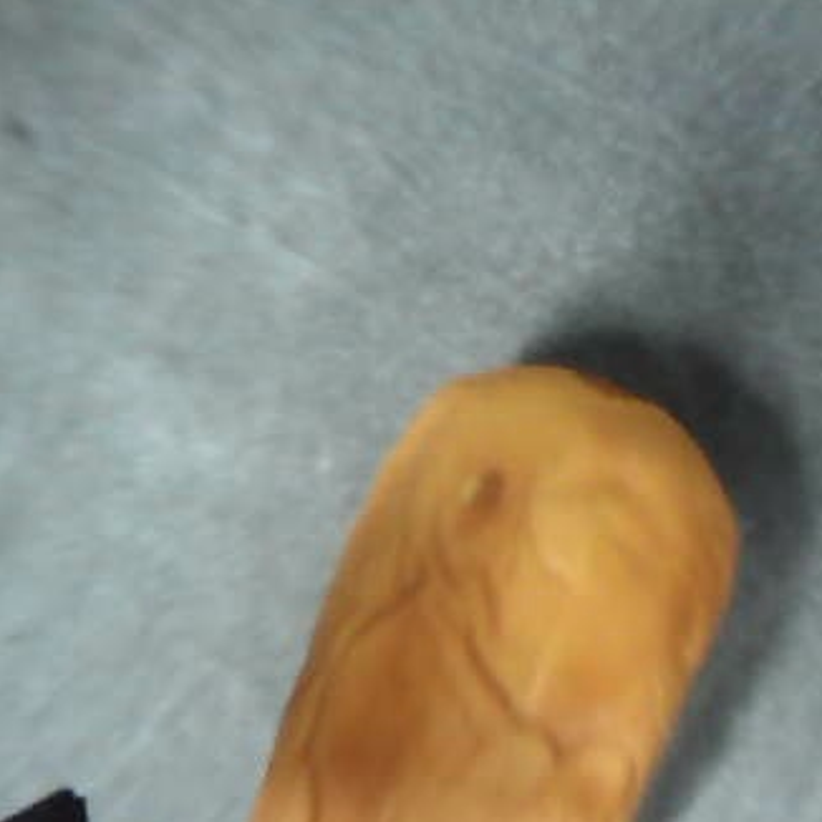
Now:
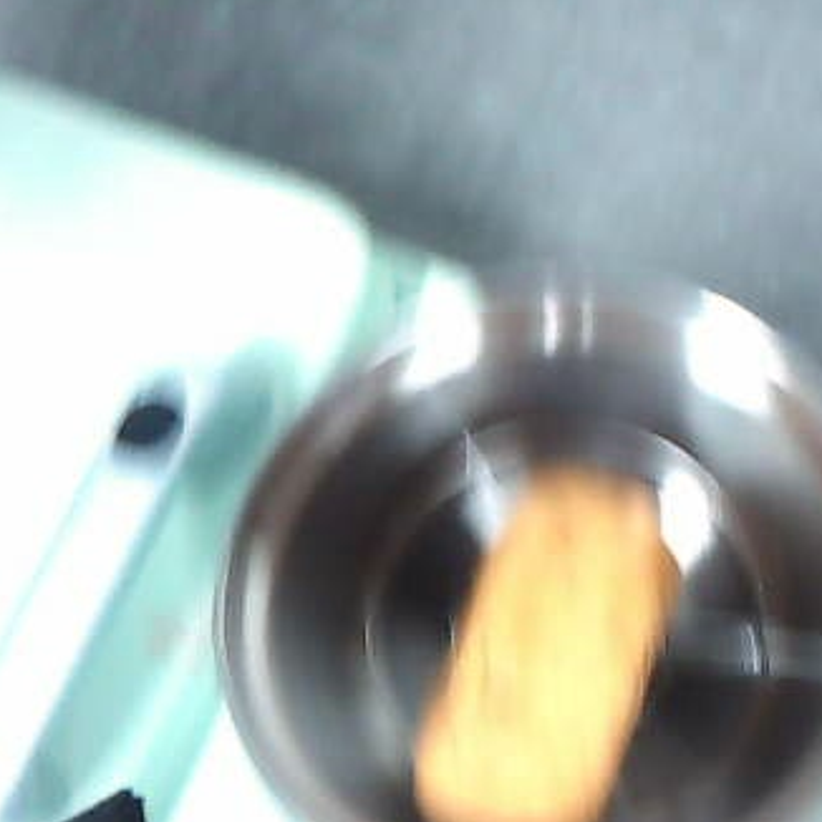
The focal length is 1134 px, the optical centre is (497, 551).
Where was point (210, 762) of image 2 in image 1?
out of view
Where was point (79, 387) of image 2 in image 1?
out of view
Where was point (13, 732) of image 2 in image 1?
out of view
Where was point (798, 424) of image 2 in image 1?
out of view
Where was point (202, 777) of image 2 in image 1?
out of view
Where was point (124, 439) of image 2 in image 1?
out of view
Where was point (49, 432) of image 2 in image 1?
out of view
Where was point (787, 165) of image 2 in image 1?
out of view
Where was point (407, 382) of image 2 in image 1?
out of view
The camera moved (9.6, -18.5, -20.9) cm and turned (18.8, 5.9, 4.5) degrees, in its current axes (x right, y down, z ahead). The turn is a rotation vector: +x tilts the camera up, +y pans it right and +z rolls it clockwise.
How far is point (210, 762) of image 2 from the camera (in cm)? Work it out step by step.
Match in image 1: out of view, so can't triangulate
Depth by eye ≈ 34.2 cm
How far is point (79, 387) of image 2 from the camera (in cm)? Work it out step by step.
Match in image 1: out of view, so can't triangulate
Depth by eye ≈ 32.2 cm
